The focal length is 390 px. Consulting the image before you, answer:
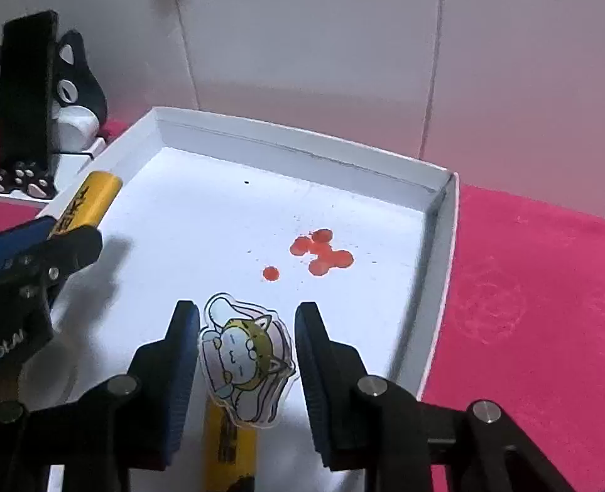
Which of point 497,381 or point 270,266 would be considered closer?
point 497,381

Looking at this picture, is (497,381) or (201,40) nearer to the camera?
(497,381)

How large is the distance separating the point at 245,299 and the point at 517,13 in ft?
0.832

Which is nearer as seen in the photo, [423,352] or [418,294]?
[423,352]

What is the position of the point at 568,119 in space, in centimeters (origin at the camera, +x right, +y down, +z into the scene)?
(20.2, -8.5, 22.6)

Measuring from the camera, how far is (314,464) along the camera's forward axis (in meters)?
0.171

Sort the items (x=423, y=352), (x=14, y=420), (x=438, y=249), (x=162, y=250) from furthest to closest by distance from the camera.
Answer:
(x=162, y=250) → (x=438, y=249) → (x=423, y=352) → (x=14, y=420)

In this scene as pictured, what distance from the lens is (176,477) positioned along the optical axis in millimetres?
163

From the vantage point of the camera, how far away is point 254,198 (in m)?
0.286

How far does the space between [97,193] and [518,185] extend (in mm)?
301

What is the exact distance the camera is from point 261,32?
0.253 meters

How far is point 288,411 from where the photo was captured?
0.620ft

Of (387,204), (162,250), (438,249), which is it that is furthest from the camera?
(387,204)

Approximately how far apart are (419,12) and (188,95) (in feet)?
0.685

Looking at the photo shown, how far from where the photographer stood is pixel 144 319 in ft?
0.725

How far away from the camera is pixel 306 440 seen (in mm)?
179

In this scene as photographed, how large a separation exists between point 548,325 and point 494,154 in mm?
134

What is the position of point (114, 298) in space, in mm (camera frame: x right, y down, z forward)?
(-121, 36, 229)

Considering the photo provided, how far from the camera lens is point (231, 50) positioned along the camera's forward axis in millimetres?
270

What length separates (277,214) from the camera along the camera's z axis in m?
0.275

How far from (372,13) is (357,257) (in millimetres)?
163

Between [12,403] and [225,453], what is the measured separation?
4.75 inches

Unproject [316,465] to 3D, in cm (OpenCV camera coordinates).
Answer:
(1.0, 10.9, 17.1)
